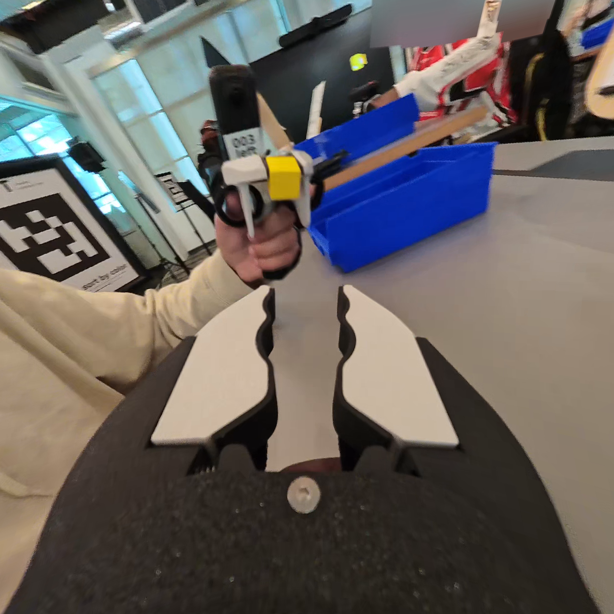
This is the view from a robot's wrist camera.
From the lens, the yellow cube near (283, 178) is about 18.1 centimeters away.
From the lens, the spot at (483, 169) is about 41.5 centimeters away.
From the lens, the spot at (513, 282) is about 30.3 centimeters away.
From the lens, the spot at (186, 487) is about 5.0 centimeters away.
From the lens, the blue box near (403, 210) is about 42.4 centimeters away.
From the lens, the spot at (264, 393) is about 7.3 centimeters away.
